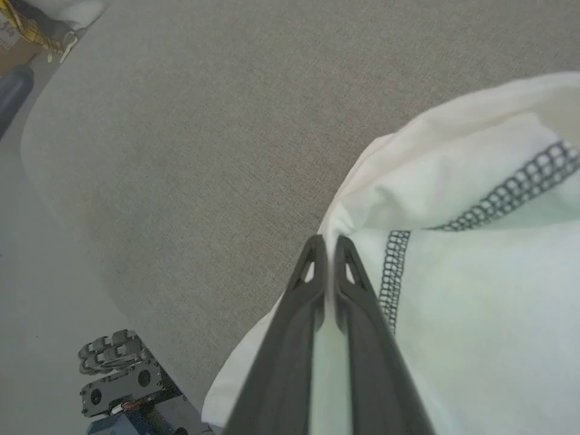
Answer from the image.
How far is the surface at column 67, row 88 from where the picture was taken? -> 39.4 centimeters
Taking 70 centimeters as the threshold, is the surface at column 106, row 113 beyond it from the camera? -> no
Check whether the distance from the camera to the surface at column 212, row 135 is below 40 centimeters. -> yes
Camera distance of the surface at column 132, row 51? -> 35.7 centimeters
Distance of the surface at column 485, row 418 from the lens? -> 13.8 centimeters
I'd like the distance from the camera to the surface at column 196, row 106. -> 28.4 centimeters
